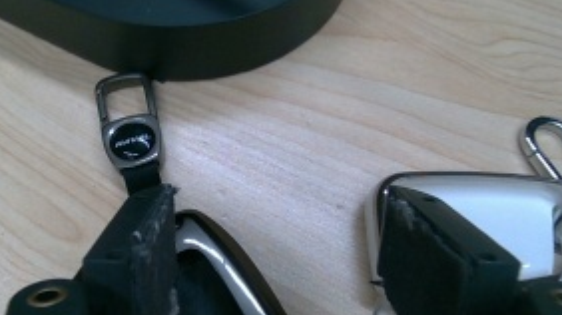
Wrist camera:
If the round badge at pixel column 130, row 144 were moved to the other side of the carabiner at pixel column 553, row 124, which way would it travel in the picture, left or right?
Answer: right
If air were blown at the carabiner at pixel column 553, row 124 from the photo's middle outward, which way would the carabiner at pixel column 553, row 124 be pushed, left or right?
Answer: right
